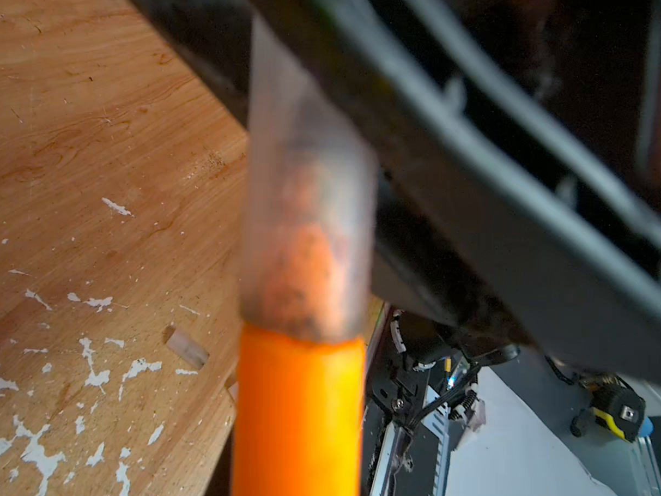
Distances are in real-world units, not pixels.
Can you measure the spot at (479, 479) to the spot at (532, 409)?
17.9 centimetres

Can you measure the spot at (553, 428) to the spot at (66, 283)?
65.7 centimetres

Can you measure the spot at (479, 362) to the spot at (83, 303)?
37.0 centimetres

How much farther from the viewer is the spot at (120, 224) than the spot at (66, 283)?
4.8 centimetres

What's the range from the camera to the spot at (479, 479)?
46.2 centimetres

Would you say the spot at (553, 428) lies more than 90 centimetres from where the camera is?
nope

